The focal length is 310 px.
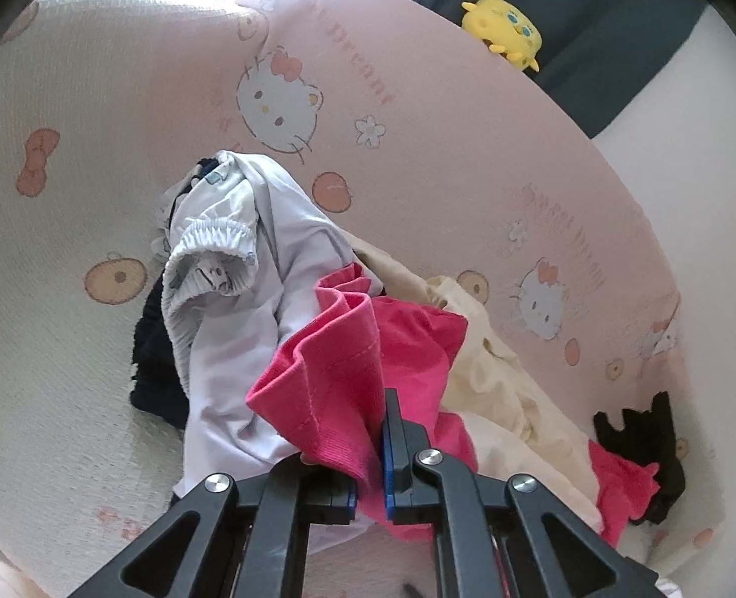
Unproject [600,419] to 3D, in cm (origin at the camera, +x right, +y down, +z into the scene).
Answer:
(53.1, 26.7, 51.0)

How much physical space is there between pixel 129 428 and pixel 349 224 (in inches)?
14.81

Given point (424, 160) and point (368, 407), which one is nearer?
point (368, 407)

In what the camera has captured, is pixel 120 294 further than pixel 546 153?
No

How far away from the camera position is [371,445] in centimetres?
8.9

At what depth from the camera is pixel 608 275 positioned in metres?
0.523

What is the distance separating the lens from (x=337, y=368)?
0.085m

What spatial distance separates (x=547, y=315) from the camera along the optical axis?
535 mm

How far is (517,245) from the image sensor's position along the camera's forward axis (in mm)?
496

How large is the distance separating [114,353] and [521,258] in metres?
0.594

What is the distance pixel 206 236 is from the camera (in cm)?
13.9

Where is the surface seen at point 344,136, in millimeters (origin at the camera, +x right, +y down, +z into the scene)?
(-34, -235, 400)

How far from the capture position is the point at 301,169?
1.314 ft

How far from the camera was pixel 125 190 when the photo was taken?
26.6cm

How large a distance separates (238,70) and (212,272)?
1.154ft

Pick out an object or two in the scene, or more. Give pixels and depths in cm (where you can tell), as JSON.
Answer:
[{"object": "black garment", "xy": [644, 433]}, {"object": "cream garment", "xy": [499, 389]}, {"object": "pink garment", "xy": [352, 375], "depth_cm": 8.9}, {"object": "yellow plush toy", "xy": [504, 24]}, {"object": "pink cartoon-cat sheet", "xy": [447, 149], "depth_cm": 42.8}, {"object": "dark navy garment", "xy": [153, 355]}]

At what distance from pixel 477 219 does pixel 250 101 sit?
39.3 cm
